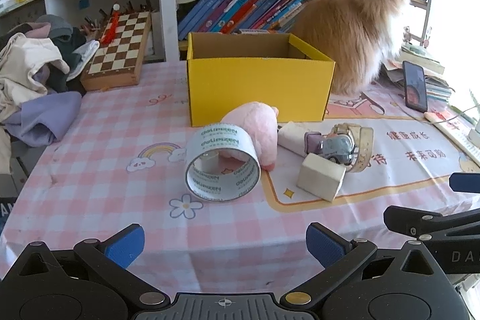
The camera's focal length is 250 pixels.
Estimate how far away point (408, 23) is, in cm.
66.5
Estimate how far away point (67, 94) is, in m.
0.40
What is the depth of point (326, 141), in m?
0.30
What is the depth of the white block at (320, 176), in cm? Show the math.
Real span ≈ 4.7 cm
Edge pixels: (313, 195), (327, 159)
Span in pixels = sqrt((327 - 313)^2 + (195 - 159)^2) = 39 px
Distance = focal length * real span / span in pixels = 250 * 4.7 / 39 = 30.1 cm
